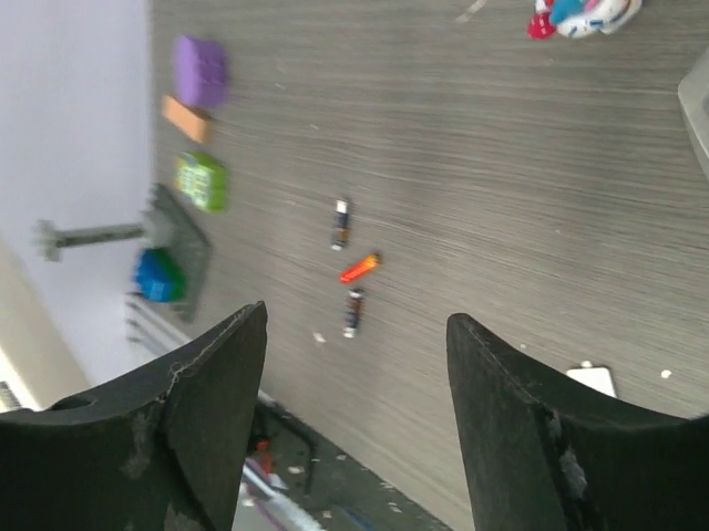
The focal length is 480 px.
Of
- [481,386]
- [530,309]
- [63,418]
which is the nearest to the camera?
[63,418]

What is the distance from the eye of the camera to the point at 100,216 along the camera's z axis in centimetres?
65.2

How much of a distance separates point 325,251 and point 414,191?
0.11 metres

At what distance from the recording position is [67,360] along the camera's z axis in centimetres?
16.2

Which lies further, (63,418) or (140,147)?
(140,147)

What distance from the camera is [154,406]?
0.07 m

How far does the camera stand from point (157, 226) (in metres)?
0.56

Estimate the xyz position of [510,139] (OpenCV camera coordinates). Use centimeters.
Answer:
(9.6, -7.7, 29.2)

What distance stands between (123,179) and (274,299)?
331mm

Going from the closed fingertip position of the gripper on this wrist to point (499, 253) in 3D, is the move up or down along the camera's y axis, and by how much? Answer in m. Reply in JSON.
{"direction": "up", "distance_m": 0.025}

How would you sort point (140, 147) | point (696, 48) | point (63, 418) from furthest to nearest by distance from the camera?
1. point (140, 147)
2. point (696, 48)
3. point (63, 418)

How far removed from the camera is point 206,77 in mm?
461

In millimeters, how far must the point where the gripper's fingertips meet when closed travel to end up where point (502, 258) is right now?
187

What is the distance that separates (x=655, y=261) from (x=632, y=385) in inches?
2.87

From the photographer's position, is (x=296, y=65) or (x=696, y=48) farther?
(x=296, y=65)

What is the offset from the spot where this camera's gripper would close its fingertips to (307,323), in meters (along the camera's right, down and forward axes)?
(-0.044, 0.038, 0.305)

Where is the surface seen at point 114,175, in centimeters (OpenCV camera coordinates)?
(-32.3, -12.1, 64.8)

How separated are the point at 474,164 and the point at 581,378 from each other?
0.488 ft

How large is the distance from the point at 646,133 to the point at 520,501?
23.2 cm

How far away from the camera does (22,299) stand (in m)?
0.16

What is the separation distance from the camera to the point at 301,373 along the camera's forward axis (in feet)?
1.55

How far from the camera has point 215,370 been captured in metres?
0.10

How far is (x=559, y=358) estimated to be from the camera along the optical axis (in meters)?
0.29

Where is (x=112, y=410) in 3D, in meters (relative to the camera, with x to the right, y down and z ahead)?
(-0.035, 0.021, 0.070)

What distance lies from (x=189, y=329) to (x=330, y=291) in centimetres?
27.5

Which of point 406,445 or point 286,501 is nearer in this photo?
point 406,445

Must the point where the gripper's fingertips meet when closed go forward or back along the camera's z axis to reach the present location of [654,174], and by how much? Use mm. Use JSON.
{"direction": "forward", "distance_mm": 93}
